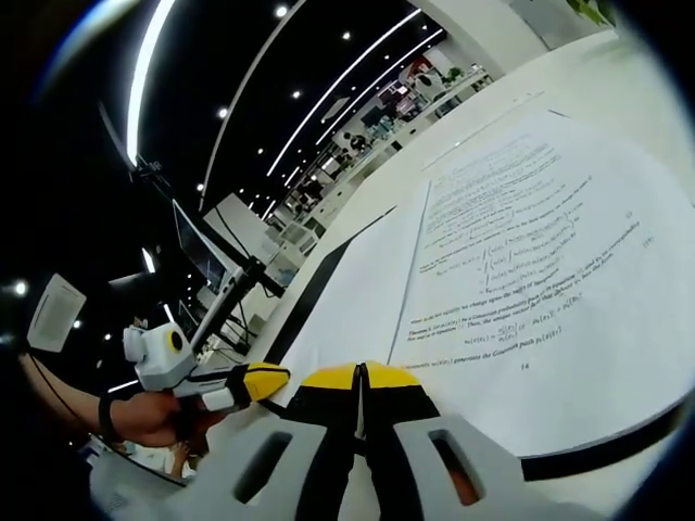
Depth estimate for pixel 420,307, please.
13.2 cm.
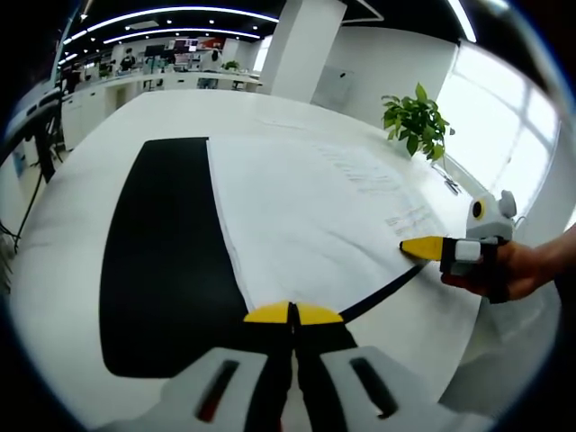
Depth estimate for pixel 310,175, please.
26.1 cm.
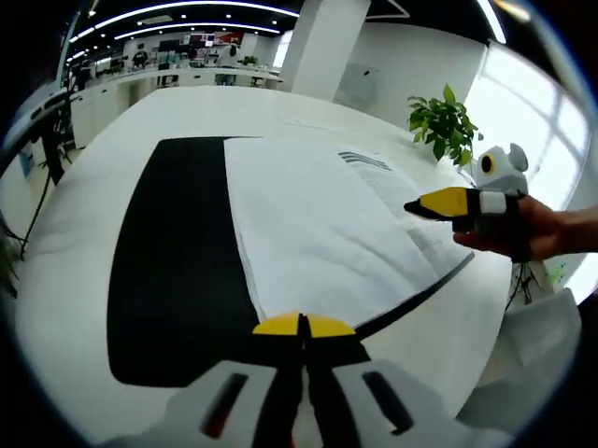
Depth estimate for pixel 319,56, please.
197.2 cm.
